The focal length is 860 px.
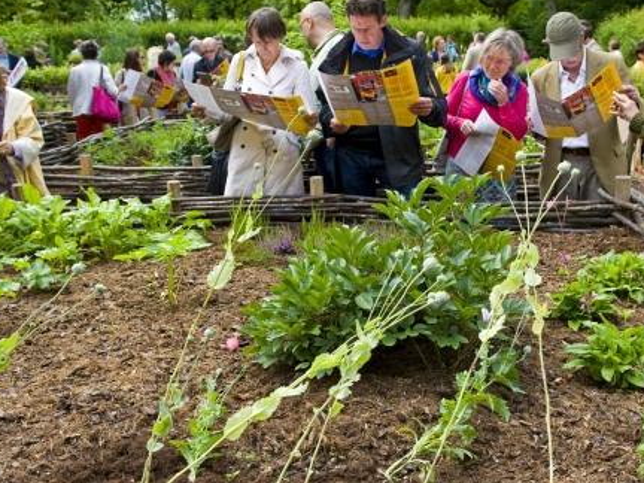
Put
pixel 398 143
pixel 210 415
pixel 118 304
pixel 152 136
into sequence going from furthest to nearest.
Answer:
pixel 152 136, pixel 398 143, pixel 118 304, pixel 210 415

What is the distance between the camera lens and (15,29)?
25.9m

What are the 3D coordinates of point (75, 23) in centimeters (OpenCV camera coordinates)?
(-1082, -958, 3851)

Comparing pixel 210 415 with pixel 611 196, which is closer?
pixel 210 415

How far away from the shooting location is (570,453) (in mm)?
2844

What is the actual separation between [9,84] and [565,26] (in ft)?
24.8

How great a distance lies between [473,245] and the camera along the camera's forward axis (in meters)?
3.40

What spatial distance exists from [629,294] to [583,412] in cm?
118

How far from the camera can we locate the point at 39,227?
4.86 m

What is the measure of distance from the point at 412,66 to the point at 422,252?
6.13 feet

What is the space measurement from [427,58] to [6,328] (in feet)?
9.18

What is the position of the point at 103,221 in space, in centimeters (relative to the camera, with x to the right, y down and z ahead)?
(-124, -11, 495)

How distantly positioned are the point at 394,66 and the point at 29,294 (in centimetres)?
231

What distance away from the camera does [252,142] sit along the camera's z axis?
224 inches

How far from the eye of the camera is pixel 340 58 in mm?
5244

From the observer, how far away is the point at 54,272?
4.57 meters

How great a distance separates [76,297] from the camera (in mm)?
4387

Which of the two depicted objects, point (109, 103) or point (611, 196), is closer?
point (611, 196)

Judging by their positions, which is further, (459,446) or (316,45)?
(316,45)

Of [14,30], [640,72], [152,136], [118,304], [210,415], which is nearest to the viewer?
[210,415]

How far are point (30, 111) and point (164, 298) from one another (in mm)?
2024

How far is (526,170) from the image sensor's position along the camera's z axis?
284 inches

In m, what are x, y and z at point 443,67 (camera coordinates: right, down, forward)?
(1.96, -2.81, 13.94)
